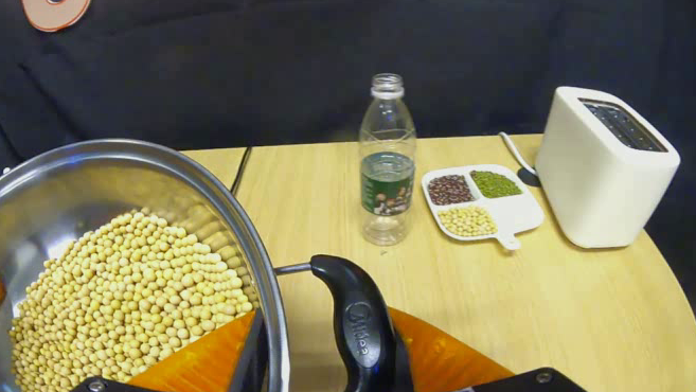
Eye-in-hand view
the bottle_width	55 mm
